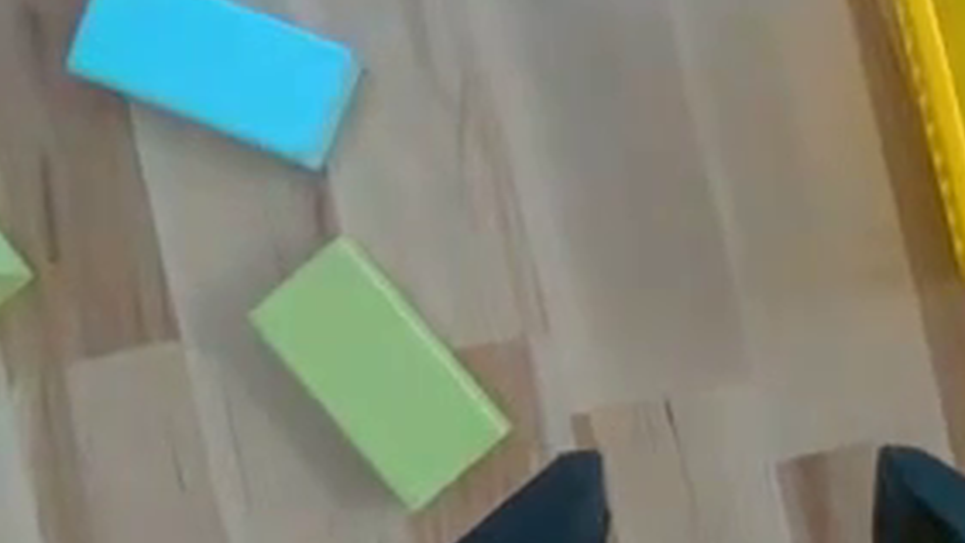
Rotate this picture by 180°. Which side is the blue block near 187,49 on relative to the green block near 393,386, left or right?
right

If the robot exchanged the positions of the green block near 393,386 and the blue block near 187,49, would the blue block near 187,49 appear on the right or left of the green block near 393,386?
right

